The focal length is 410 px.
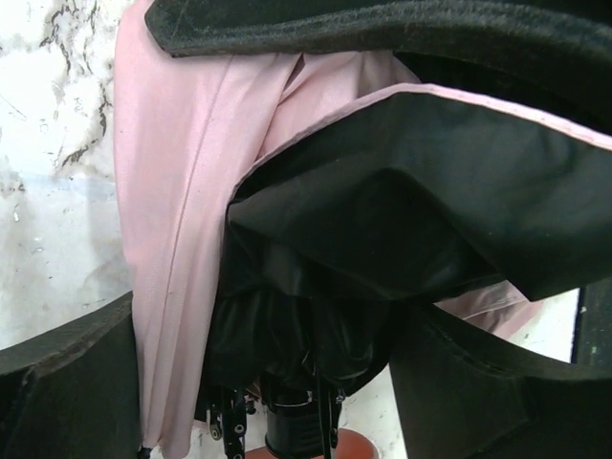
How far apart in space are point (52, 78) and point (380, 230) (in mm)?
128

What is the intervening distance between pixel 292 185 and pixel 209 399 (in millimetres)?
78

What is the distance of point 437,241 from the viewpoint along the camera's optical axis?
0.07 metres

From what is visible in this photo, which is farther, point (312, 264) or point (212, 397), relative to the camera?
point (212, 397)

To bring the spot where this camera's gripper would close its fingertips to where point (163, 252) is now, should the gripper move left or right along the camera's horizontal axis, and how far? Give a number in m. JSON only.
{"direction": "left", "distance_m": 0.023}

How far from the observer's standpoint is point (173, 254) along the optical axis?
0.10m

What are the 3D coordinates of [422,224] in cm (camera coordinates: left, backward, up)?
(-1.9, -6.9, 0.1)

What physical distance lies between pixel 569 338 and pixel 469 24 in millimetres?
214

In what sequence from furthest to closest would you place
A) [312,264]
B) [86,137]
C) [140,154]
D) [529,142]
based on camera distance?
1. [86,137]
2. [140,154]
3. [312,264]
4. [529,142]

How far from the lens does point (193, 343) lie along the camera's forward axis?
3.99 inches

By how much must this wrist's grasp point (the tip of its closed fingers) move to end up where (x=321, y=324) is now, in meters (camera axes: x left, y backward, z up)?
(-0.016, 0.047, -0.003)

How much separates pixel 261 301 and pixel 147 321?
29 millimetres

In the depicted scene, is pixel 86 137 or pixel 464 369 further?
pixel 86 137

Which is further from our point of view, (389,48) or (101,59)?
(101,59)

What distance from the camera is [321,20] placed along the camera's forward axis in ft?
0.28

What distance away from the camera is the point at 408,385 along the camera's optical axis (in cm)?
11.1

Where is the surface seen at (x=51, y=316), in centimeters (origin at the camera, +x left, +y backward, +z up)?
(8.9, -14.1, -3.0)

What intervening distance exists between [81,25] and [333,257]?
127mm

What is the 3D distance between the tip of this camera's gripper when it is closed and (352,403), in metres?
0.07

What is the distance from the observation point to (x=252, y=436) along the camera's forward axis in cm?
16.5

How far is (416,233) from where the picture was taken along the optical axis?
7.0 cm

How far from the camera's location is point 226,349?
10.6cm

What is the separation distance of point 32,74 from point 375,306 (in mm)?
133

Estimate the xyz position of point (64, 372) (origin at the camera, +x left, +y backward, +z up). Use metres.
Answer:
(0.046, -0.076, -0.027)

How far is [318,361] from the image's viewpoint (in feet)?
0.35

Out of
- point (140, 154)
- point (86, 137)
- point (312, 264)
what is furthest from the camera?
point (86, 137)

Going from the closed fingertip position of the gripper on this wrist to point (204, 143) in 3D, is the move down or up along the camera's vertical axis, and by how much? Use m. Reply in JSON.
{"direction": "up", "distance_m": 0.040}
